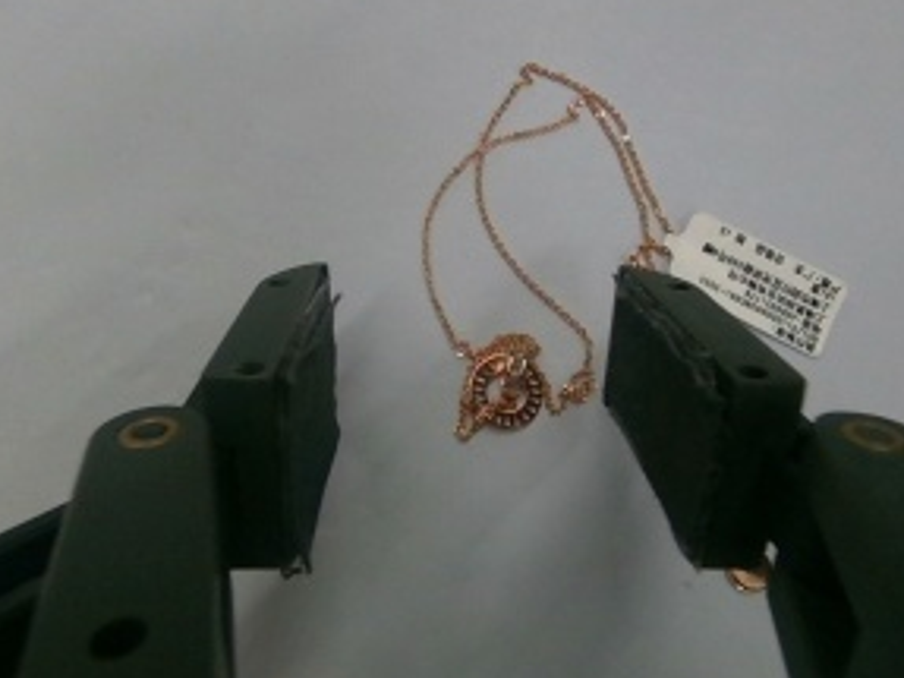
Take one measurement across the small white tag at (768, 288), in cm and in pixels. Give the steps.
Actual span ≈ 3.2 cm
Edges: (670, 240), (833, 321)
Span in the image = sqrt((833 - 670)^2 + (321 - 240)^2) = 182 px
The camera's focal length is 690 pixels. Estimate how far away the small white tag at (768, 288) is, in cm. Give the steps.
Distance = focal length * actual span / span in the image = 690 * 3.2 / 182 = 12.1 cm
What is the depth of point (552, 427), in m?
0.11
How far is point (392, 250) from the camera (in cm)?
12.1
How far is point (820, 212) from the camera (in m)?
0.13
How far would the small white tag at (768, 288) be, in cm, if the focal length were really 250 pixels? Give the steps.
Distance = focal length * actual span / span in the image = 250 * 3.2 / 182 = 4.4 cm
